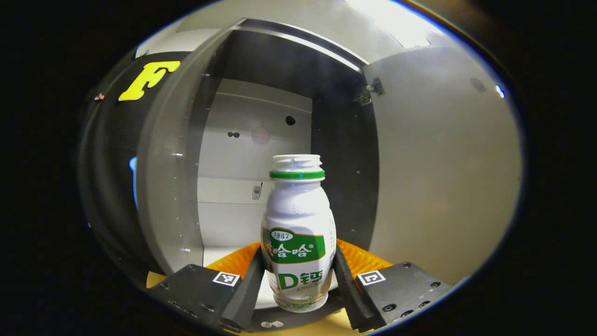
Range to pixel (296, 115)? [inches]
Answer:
20.1in or so.
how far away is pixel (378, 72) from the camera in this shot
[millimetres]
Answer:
Roughly 248mm.
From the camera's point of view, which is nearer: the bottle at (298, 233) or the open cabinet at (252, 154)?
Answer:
The bottle is closer.
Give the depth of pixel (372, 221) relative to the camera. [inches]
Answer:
Close to 10.7in.
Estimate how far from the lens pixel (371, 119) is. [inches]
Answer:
The depth is 11.4in.
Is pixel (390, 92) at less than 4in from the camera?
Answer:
No.
